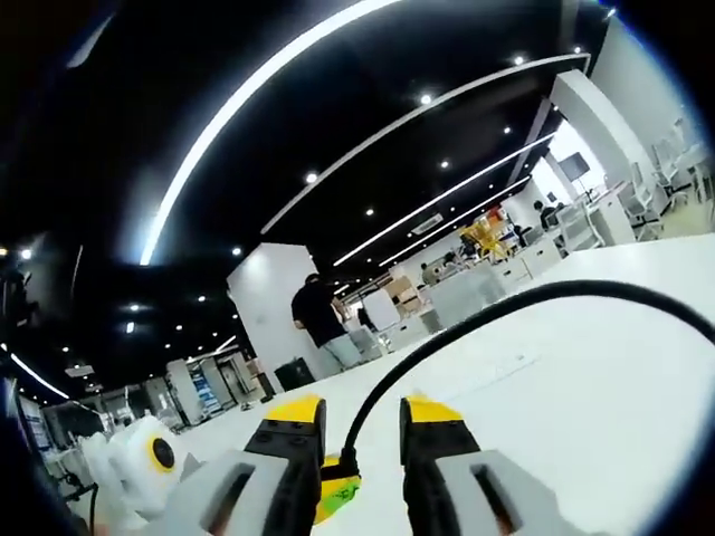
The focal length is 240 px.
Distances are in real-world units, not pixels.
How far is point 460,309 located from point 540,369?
115.4cm

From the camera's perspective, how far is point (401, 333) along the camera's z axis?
7.704 ft

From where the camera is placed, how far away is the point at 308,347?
283.9 centimetres

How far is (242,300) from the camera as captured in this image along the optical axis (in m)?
3.143

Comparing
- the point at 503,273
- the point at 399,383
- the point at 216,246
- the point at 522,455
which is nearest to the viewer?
the point at 522,455

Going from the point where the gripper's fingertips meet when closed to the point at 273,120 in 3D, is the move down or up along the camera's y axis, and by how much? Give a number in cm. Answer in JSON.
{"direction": "up", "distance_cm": 166.8}

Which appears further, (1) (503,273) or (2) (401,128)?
(2) (401,128)

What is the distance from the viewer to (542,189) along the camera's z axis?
459.0 centimetres

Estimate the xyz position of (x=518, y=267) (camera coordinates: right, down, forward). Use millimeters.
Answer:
(1476, -152, 1850)

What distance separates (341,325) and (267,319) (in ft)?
3.679

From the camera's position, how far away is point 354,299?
5.336m

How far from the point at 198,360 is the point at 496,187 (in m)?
9.141

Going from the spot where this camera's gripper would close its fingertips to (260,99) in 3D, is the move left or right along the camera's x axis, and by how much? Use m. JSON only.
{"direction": "left", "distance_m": 0.916}

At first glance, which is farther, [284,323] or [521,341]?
[284,323]

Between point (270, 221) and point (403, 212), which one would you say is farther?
point (403, 212)

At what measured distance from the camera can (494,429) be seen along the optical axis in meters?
0.211

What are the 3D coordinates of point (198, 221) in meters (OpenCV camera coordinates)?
(-2.101, -0.803, 2.451)

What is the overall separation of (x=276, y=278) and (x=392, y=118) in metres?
2.548

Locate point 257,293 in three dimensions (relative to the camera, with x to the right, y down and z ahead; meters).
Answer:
(-1.427, 0.131, 3.046)

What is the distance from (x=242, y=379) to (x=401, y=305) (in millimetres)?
4352

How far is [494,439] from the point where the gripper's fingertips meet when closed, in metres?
0.198

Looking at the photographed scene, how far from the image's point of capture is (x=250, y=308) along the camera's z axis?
3.090m

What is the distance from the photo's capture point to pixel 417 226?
5.055m

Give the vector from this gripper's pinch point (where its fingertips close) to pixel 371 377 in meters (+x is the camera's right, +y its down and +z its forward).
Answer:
(0.026, 0.275, 0.654)

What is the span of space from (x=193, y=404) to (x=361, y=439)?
7447 millimetres

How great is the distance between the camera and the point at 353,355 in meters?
2.499

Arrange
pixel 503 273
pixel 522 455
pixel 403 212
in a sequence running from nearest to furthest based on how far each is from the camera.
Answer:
1. pixel 522 455
2. pixel 503 273
3. pixel 403 212
